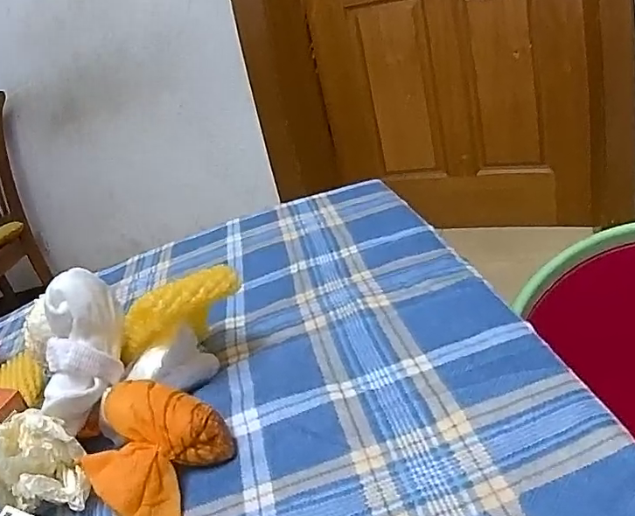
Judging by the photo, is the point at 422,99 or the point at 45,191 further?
the point at 45,191

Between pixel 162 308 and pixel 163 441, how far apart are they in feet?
0.21

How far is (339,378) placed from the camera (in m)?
0.25

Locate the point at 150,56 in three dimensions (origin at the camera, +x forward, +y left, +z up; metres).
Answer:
(1.466, 0.511, 0.607)

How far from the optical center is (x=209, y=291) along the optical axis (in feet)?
0.85

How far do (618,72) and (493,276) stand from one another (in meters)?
0.63

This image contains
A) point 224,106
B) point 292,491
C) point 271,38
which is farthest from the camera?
point 224,106

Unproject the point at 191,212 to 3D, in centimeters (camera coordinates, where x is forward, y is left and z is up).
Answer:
(168.5, 40.4, 15.4)

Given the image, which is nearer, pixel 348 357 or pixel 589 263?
pixel 348 357

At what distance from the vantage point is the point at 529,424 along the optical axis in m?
0.19

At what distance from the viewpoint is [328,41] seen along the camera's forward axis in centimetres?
154.5

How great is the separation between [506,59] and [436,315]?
1.33m

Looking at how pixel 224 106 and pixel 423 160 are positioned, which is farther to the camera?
pixel 423 160

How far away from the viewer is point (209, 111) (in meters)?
1.50

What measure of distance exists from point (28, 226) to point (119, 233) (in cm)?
35.6

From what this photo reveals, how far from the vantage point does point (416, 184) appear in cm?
164.0

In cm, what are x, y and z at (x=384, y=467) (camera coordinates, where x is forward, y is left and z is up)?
(19.4, -2.4, -8.0)

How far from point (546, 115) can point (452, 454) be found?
143.6 cm

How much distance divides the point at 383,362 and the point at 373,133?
1.45 m

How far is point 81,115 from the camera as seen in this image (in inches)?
63.89

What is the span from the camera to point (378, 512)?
0.17m

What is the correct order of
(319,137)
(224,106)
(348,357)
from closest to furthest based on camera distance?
(348,357) → (224,106) → (319,137)

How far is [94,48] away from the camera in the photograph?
150.0 centimetres
